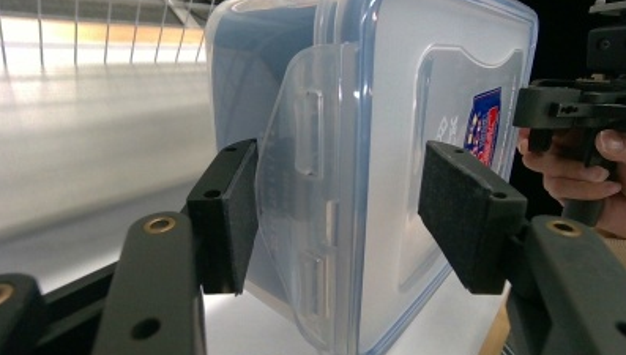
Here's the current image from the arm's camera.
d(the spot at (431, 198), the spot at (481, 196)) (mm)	28
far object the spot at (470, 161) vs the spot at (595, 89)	spot at (595, 89)
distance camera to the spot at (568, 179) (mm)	257
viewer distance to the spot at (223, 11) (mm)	131
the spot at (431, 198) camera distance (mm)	109
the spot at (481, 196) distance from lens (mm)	81
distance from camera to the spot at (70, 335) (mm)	64
